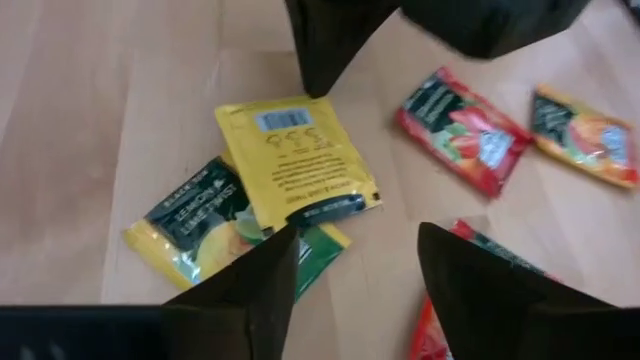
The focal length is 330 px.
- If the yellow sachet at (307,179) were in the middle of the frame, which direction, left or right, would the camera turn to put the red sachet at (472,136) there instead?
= right
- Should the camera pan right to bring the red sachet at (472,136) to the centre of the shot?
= yes
